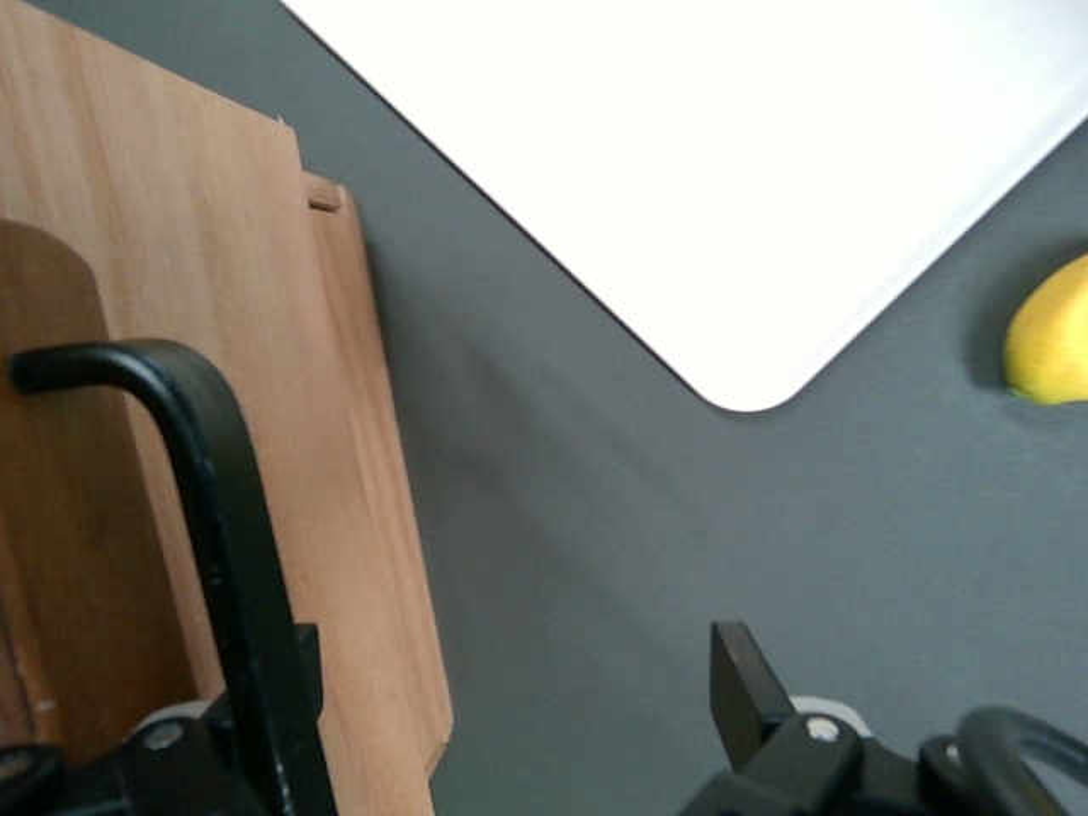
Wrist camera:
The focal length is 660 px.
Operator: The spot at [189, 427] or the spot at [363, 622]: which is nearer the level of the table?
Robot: spot at [363, 622]
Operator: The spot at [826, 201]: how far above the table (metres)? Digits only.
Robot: 0.000
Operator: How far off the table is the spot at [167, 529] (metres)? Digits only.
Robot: 0.249
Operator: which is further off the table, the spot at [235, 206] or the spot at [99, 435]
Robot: spot at [99, 435]
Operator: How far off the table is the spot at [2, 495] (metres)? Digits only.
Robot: 0.281
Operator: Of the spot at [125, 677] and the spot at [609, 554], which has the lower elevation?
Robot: spot at [609, 554]
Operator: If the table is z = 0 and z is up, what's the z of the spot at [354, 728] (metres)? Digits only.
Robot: 0.199
